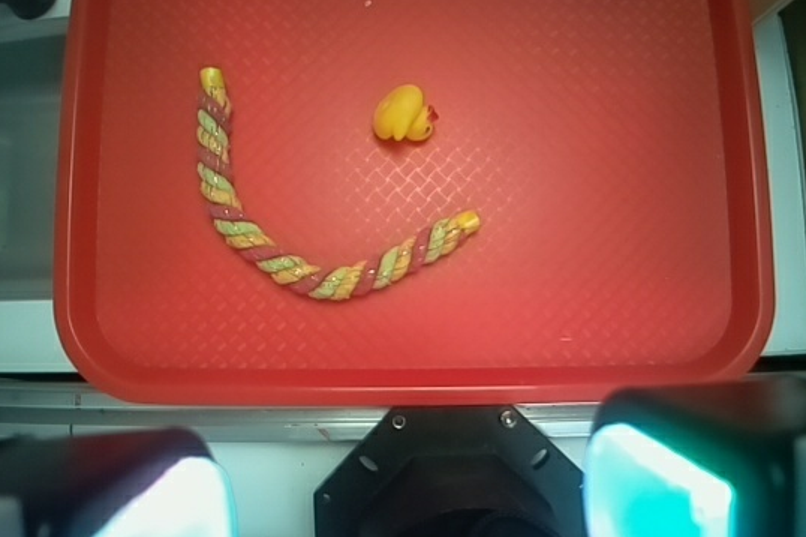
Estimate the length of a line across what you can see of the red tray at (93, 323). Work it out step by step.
Real span ≈ 41.9 cm
Opposite edges: (59, 162), (764, 162)
Span in the image = 764 − 59 = 705 px
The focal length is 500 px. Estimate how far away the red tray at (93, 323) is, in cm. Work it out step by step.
Depth = focal length × real span / span in the image = 500 × 41.9 / 705 = 29.7 cm
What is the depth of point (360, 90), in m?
0.29
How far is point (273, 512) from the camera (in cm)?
28.4
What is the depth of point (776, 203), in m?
0.30
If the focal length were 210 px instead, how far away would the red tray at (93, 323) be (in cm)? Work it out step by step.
Depth = focal length × real span / span in the image = 210 × 41.9 / 705 = 12.5 cm
